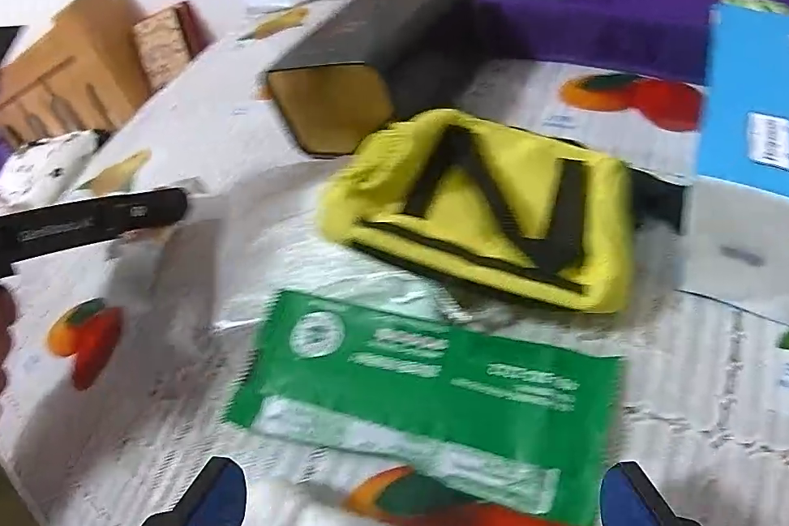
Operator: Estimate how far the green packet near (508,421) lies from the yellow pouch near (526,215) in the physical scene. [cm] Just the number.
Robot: 7.0
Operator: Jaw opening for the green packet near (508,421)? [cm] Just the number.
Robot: 4.7
